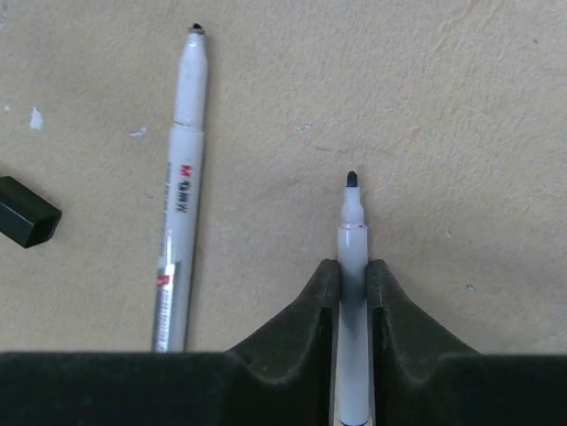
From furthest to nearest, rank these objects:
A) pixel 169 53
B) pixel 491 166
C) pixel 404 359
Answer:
pixel 169 53 → pixel 491 166 → pixel 404 359

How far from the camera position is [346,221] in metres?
0.14

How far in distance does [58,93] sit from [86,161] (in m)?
0.02

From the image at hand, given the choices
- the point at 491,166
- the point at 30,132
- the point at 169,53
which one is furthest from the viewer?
the point at 30,132

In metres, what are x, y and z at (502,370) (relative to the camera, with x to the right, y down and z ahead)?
(0.016, 0.011, 0.032)

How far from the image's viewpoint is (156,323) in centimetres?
16.9

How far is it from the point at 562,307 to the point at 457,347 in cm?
8.0

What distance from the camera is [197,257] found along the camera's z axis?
0.17 meters

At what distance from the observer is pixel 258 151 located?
152 millimetres

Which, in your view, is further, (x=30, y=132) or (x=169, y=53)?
(x=30, y=132)

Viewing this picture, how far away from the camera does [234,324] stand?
16.7cm

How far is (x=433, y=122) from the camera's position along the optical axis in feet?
0.44

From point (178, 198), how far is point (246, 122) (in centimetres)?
3.2

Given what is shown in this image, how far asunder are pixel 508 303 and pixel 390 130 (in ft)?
0.21

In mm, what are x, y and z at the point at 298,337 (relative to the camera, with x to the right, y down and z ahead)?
(3, 22, 86)

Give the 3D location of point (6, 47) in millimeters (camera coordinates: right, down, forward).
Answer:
(-89, -53, 169)

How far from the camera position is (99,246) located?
176mm

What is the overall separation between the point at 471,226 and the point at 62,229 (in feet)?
0.46

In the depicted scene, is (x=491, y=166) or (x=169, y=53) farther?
(x=169, y=53)

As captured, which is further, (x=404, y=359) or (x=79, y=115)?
(x=79, y=115)

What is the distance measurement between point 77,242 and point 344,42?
4.52 inches

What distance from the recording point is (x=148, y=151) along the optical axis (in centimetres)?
16.3

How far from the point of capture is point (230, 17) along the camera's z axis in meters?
0.15
